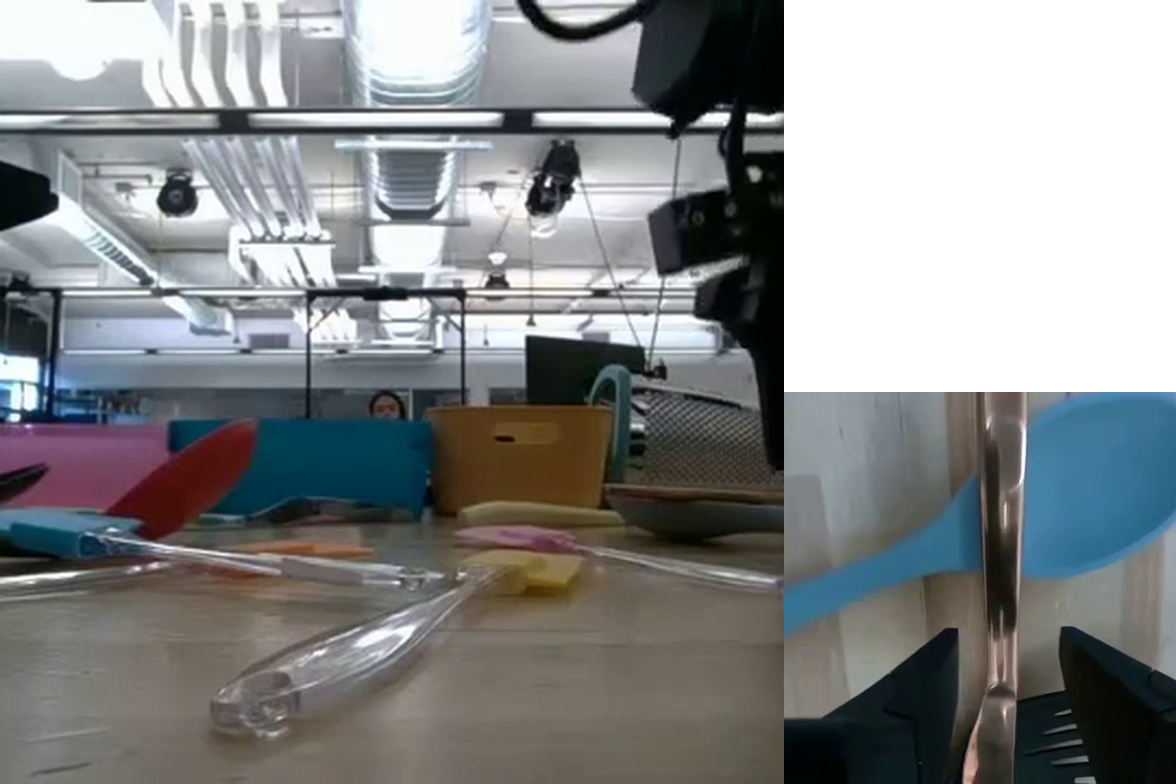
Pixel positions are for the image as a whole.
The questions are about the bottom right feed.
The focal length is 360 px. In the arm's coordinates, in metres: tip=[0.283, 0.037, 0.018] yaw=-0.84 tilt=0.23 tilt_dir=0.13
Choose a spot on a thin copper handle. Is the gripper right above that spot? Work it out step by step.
Thin copper handle: pixel (1001, 556)
Going straight down, the gripper lands at: (1007, 630)
Offset right in the image ≈ -0.004 m
Offset up in the image ≈ 0.027 m
Image right, in the arm's axes = (cos(yaw), sin(yaw)) = (cos(-0.84), sin(-0.84)) = (0.667, -0.745)
Image up, in the arm's axes = (-sin(yaw), cos(yaw)) = (0.745, 0.667)
Move = offset right × image right + offset up × image up = -0.004 × (0.667, -0.745) + 0.027 × (0.745, 0.667) = (0.017, 0.021) m
Target = tip + move = (0.283, 0.037) + (0.017, 0.021) = (0.300, 0.058) m
Length of the move = √(0.017² + 0.021²) = 0.027 m
Lined up (within 0.02 m)? 0.027 ≥ 0.02, so no
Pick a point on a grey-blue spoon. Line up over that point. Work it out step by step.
Grey-blue spoon: pixel (1093, 491)
Going straight down, the gripper lands at: (1007, 630)
Offset right in the image ≈ 0.028 m
Offset up in the image ≈ 0.048 m
Image right, in the arm's axes = (cos(yaw), sin(yaw)) = (cos(-0.84), sin(-0.84)) = (0.667, -0.745)
Image up, in the arm's axes = (-sin(yaw), cos(yaw)) = (0.745, 0.667)
Move = offset right × image right + offset up × image up = 0.028 × (0.667, -0.745) + 0.048 × (0.745, 0.667) = (0.054, 0.011) m
Target = tip + move = (0.283, 0.037) + (0.054, 0.011) = (0.337, 0.048) m
Length of the move = √(0.054² + 0.011²) = 0.055 m
Lined up before the move (within 0.02 m)? 0.055 ≥ 0.02, so no
